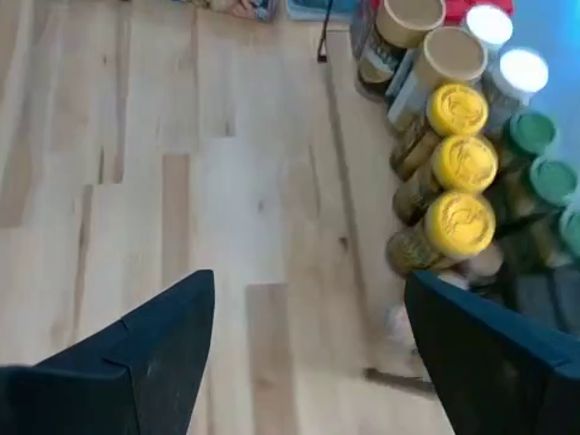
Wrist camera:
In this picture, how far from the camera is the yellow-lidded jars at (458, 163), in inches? 12.3in.
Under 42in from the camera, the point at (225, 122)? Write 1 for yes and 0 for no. 1
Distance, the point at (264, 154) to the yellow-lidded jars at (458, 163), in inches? 9.1in.
